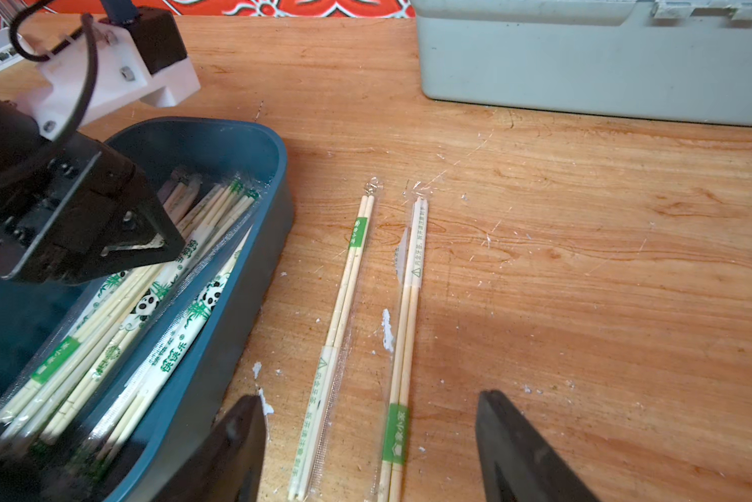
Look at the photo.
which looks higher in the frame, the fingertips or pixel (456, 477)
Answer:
the fingertips
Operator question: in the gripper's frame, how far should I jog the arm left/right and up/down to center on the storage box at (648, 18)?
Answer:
right by 19.7 cm, then up by 9.8 cm
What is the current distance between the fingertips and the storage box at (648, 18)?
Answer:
30.9 cm
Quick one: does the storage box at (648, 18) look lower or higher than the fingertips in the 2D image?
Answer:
higher
